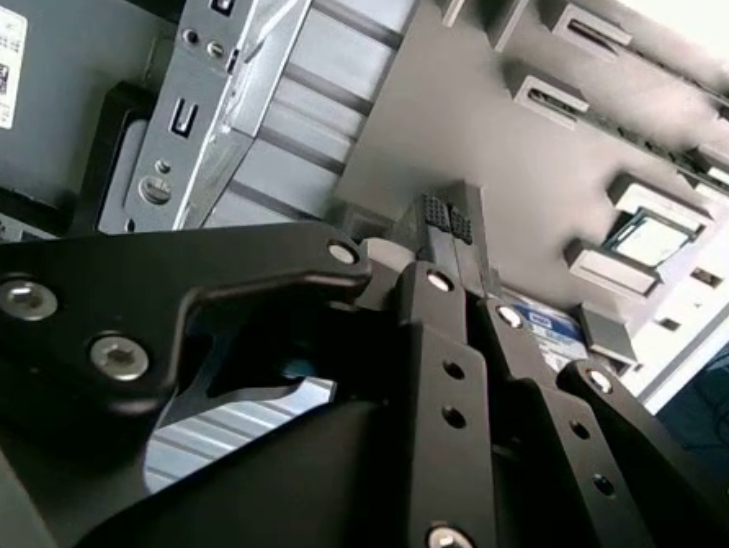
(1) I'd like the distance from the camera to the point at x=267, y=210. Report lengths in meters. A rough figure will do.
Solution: About 0.40 m from the camera.
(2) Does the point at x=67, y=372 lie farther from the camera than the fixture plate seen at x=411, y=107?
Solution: No.
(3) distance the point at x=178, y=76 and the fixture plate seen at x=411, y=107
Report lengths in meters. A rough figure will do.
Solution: 0.19 m or so.
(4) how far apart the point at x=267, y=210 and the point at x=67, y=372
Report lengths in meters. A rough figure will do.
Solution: ~0.33 m
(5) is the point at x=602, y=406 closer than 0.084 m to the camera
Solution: No.
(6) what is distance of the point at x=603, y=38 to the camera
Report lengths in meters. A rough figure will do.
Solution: That's 0.30 m.
